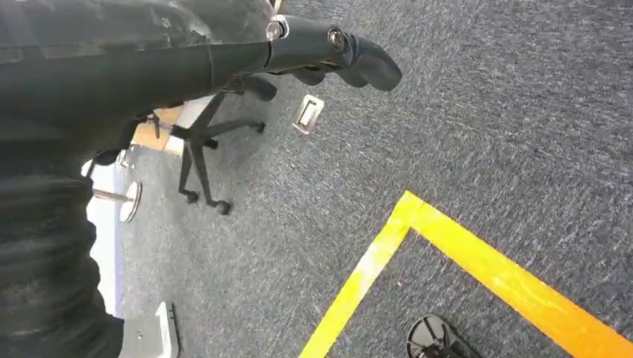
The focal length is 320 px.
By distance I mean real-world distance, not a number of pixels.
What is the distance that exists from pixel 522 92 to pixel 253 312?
95.7 centimetres

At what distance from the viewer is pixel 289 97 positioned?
3.867ft

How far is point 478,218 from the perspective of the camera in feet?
1.93

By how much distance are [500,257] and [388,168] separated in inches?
12.24

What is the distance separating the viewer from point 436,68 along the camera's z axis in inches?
29.01

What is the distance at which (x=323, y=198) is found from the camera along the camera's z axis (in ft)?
3.00

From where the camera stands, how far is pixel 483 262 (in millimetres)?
563

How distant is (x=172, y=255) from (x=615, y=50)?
5.870 ft

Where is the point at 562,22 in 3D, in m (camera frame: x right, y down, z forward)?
(0.436, -0.288, 0.572)

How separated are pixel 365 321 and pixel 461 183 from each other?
1.208ft

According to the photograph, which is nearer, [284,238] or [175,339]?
[284,238]

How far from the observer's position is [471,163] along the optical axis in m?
0.62

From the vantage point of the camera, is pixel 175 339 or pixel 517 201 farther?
pixel 175 339

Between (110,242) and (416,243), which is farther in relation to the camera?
(110,242)

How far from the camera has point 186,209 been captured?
164.8 cm

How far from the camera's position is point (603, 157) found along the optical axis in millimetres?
483

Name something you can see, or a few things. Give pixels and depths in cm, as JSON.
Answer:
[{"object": "grey carpet", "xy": [485, 135], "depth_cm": 61.6}]

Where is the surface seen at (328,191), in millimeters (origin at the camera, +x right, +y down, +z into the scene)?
(17, 30, 906)
